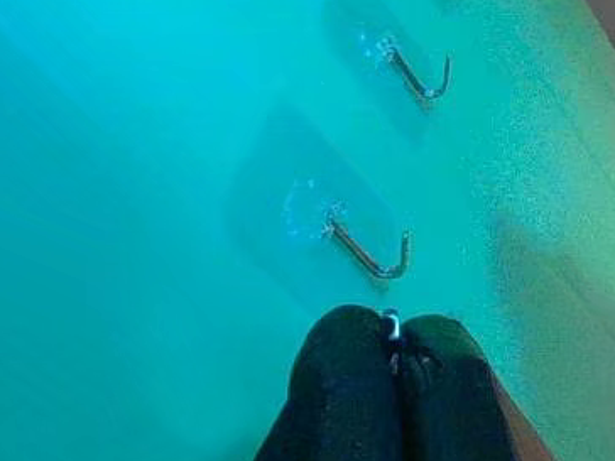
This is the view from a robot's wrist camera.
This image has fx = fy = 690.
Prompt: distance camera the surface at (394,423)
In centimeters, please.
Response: 6.9

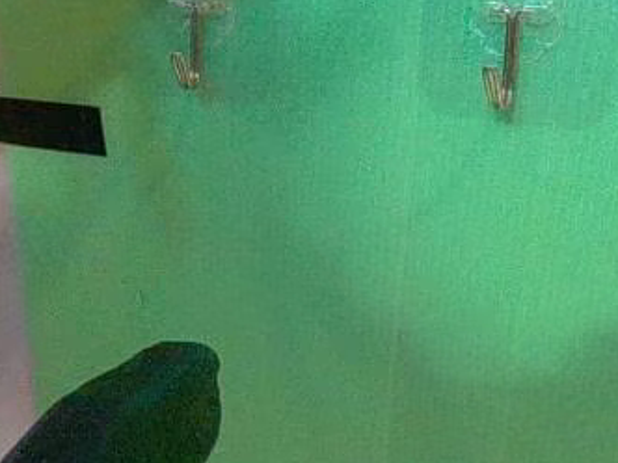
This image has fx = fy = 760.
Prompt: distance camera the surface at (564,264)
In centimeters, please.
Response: 20.1

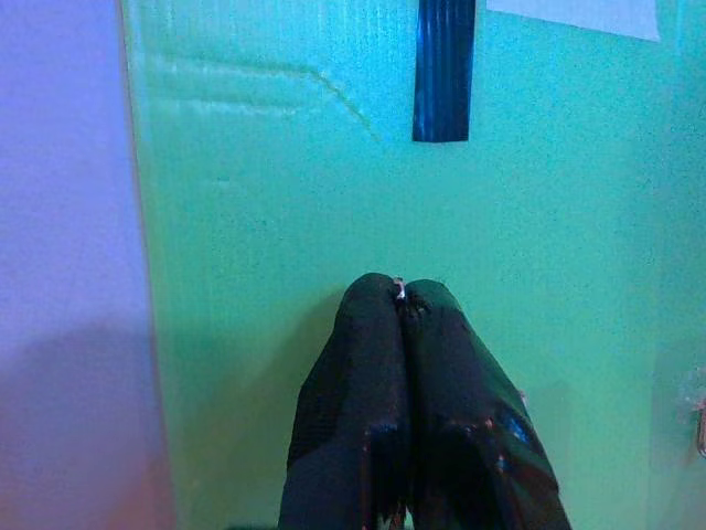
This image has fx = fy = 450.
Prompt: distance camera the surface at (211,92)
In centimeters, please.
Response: 9.0

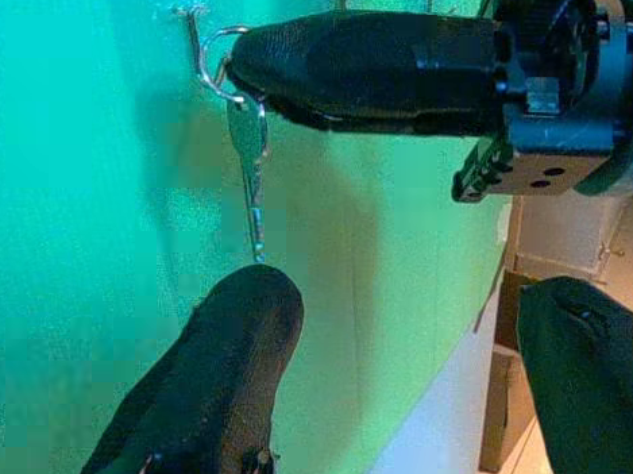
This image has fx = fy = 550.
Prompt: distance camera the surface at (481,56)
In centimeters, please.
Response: 13.2

